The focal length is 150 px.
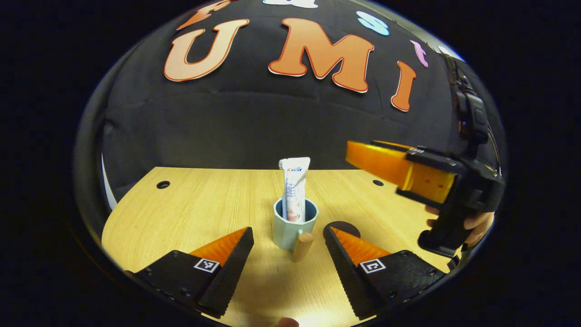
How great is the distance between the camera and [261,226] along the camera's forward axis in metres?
0.324

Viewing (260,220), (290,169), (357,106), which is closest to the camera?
(290,169)

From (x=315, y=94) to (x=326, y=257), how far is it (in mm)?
538

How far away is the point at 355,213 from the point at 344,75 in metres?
0.541

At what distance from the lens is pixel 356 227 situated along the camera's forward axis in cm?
34.3

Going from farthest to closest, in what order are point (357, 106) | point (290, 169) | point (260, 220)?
1. point (357, 106)
2. point (260, 220)
3. point (290, 169)

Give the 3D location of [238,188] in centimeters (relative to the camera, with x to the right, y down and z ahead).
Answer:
(-17.2, 8.1, 46.0)

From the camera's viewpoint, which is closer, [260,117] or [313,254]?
[313,254]

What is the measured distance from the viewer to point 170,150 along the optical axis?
0.451 meters

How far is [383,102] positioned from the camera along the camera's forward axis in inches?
18.67

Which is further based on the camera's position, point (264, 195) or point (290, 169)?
point (264, 195)

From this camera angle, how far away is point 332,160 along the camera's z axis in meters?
0.610

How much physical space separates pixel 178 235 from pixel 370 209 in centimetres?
57.6

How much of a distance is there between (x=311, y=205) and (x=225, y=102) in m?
0.436

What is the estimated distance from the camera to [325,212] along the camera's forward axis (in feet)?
1.295

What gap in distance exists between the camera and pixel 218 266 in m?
0.063

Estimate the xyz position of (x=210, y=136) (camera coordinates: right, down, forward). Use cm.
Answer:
(-28.7, -13.0, 46.2)

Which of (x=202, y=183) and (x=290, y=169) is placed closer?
(x=290, y=169)

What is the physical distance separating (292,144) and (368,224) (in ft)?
1.332

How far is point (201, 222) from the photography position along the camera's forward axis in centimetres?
29.1

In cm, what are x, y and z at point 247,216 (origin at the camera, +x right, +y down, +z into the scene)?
(-11.1, 14.6, 35.1)

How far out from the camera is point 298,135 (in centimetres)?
51.8

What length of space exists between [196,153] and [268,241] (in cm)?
45.5
